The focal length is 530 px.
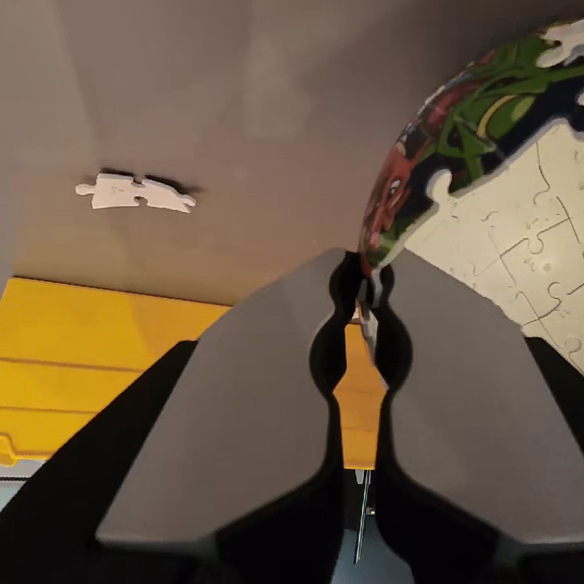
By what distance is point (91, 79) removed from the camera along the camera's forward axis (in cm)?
17.0

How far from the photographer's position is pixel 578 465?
67mm

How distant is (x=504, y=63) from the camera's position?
0.321ft

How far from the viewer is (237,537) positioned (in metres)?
0.065

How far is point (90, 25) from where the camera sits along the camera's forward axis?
0.491 ft

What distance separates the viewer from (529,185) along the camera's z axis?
0.173 meters

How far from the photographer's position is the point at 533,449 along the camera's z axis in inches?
2.75

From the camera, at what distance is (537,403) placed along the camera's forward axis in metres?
0.077
